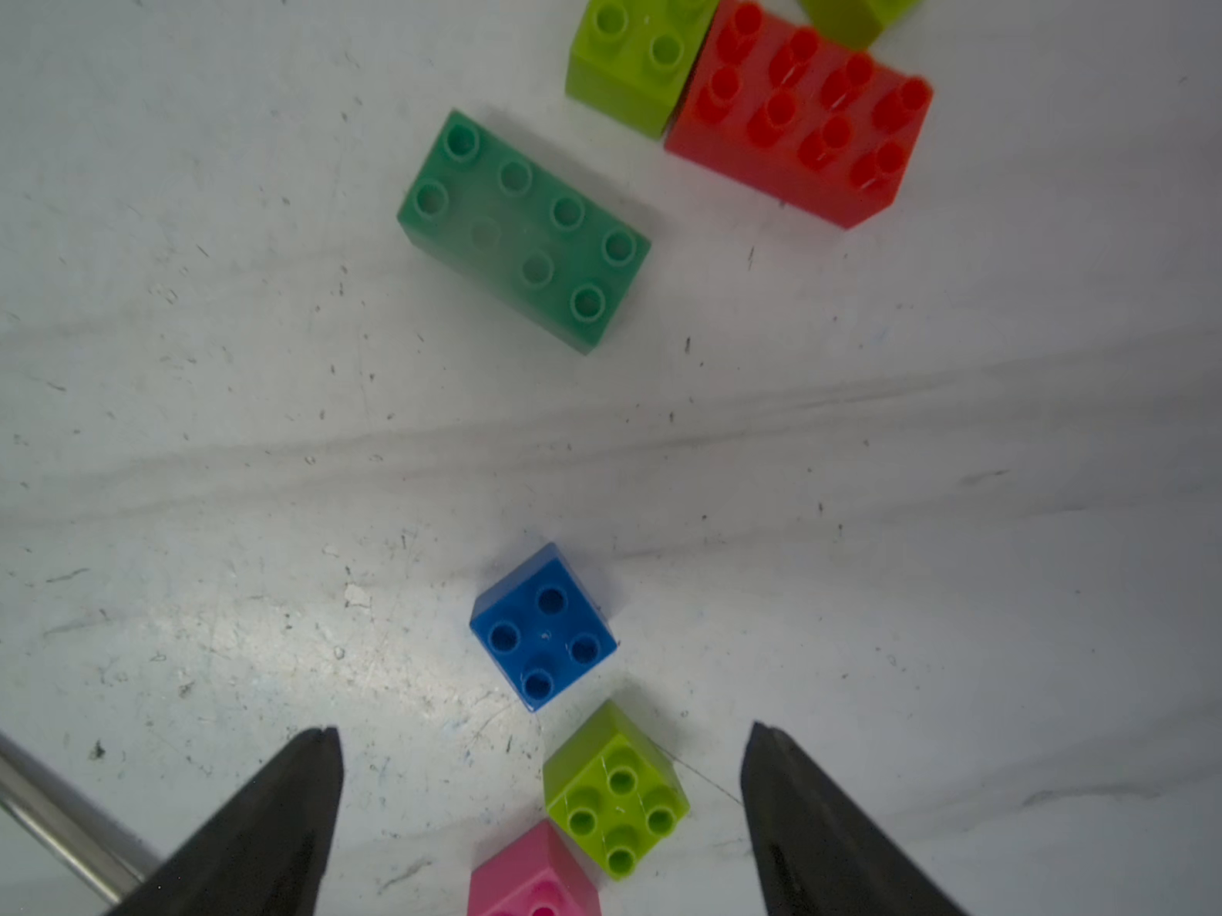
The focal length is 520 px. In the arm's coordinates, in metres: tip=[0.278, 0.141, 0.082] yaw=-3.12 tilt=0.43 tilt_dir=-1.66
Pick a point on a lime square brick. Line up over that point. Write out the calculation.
Lime square brick: pixel (613, 792)
Going straight down, the gripper lands at: (535, 642)
Gap right in the picture: about 0.024 m
Gap up in the picture: about -0.043 m
Picture right, in the arm's axes = (cos(yaw), sin(yaw)) = (cos(-3.12), sin(-3.12)) = (-1.000, -0.022)
Picture up, in the arm's axes = (-sin(yaw), cos(yaw)) = (0.022, -1.000)
Move = gap right * picture right + gap up * picture up = 0.024 * (-1.000, -0.022) + (-0.043) * (0.022, -1.000) = (-0.025, 0.042) m
Goal = tip + move = (0.278, 0.141) + (-0.025, 0.042) = (0.253, 0.183) m
Distance to move = sqrt((-0.025)^2 + 0.042^2) = 0.049 m
Lined up to begin with (within 0.02 m)? 0.049 >= 0.02, so no
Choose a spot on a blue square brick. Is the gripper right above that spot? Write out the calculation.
Blue square brick: pixel (543, 630)
Going straight down, the gripper lands at: (535, 642)
Gap right in the picture: about 0.003 m
Gap up in the picture: about 0.003 m
Picture right, in the arm's axes = (cos(yaw), sin(yaw)) = (cos(-3.12), sin(-3.12)) = (-1.000, -0.022)
Picture up, in the arm's axes = (-sin(yaw), cos(yaw)) = (0.022, -1.000)
Move = gap right * picture right + gap up * picture up = 0.003 * (-1.000, -0.022) + 0.003 * (0.022, -1.000) = (-0.003, -0.003) m
Goal = tip + move = (0.278, 0.141) + (-0.003, -0.003) = (0.275, 0.138) m
Distance to move = sqrt((-0.003)^2 + (-0.003)^2) = 0.004 m
Lined up (within 0.02 m)? 0.004 < 0.02, so yes
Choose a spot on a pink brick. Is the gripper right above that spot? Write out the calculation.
Pink brick: pixel (532, 880)
Going straight down, the gripper lands at: (535, 642)
Gap right in the picture: about 0.000 m
Gap up in the picture: about -0.071 m
Picture right, in the arm's axes = (cos(yaw), sin(yaw)) = (cos(-3.12), sin(-3.12)) = (-1.000, -0.022)
Picture up, in the arm's axes = (-sin(yaw), cos(yaw)) = (0.022, -1.000)
Move = gap right * picture right + gap up * picture up = 0.000 * (-1.000, -0.022) + (-0.071) * (0.022, -1.000) = (-0.002, 0.071) m
Goal = tip + move = (0.278, 0.141) + (-0.002, 0.071) = (0.276, 0.212) m
Distance to move = sqrt((-0.002)^2 + 0.071^2) = 0.071 m
Lined up (within 0.02 m)? 0.071 >= 0.02, so no
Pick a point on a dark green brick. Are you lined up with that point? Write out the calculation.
Dark green brick: pixel (520, 229)
Going straight down, the gripper lands at: (535, 642)
Gap right in the picture: about -0.005 m
Gap up in the picture: about 0.107 m
Picture right, in the arm's axes = (cos(yaw), sin(yaw)) = (cos(-3.12), sin(-3.12)) = (-1.000, -0.022)
Picture up, in the arm's axes = (-sin(yaw), cos(yaw)) = (0.022, -1.000)
Move = gap right * picture right + gap up * picture up = -0.005 * (-1.000, -0.022) + 0.107 * (0.022, -1.000) = (0.007, -0.107) m
Goal = tip + move = (0.278, 0.141) + (0.007, -0.107) = (0.285, 0.034) m
Distance to move = sqrt(0.007^2 + (-0.107)^2) = 0.107 m
Lined up (within 0.02 m)? 0.107 >= 0.02, so no
